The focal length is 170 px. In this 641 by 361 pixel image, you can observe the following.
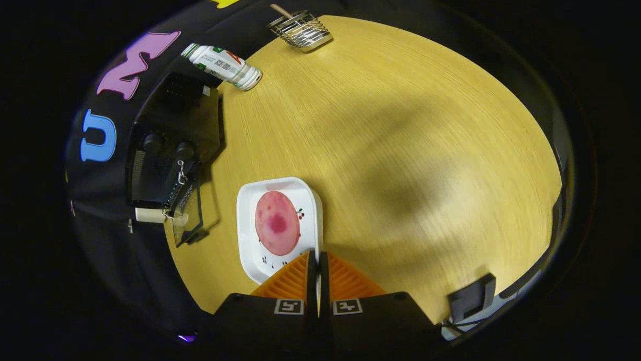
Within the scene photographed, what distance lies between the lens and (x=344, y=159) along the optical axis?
7.39 inches

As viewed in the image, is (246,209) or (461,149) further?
(246,209)

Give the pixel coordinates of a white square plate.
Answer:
(251, 234)

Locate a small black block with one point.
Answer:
(471, 298)

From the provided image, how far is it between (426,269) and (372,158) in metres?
0.145

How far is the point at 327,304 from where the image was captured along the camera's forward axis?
68 mm

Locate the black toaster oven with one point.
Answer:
(171,145)

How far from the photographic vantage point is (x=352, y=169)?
182mm

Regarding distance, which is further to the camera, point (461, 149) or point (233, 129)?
point (233, 129)

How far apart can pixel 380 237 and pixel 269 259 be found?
0.137 metres

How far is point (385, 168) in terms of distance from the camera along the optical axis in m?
0.166

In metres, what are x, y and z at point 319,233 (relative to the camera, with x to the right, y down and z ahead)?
(-0.001, 0.051, 0.142)

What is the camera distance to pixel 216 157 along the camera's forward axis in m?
0.319

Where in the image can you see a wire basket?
[300, 30]

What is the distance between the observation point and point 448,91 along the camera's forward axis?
139mm

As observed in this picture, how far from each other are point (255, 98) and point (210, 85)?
20.1cm

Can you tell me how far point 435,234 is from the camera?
0.432 ft

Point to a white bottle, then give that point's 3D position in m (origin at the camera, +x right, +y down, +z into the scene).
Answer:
[224, 66], at (-0.180, -0.248, 0.219)

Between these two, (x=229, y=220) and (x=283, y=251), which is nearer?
(x=283, y=251)

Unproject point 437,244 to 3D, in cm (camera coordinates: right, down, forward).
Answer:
(11.2, 6.9, 12.8)

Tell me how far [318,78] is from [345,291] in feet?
0.972

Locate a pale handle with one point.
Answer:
(152, 215)

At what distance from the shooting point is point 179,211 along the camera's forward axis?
0.342 meters
